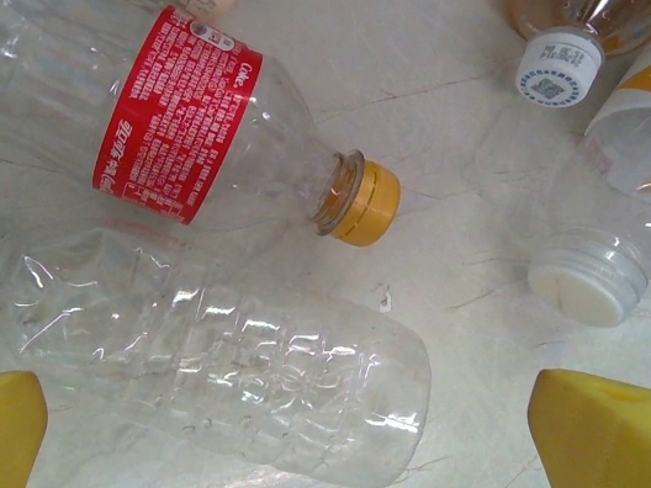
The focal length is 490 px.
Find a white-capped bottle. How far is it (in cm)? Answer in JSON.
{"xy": [305, 385], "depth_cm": 13.6}
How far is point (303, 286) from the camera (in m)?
0.20
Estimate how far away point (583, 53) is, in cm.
19.8
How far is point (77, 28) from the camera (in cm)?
12.4
